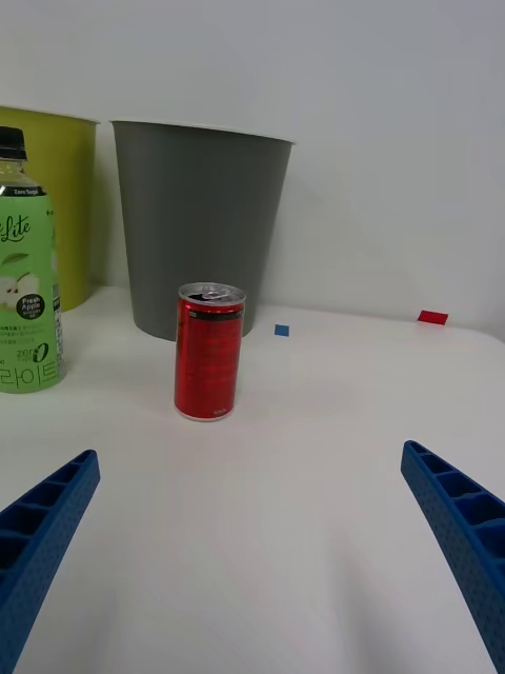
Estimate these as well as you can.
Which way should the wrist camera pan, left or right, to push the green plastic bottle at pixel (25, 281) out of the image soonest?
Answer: Right
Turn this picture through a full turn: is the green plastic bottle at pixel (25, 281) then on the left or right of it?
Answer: Left
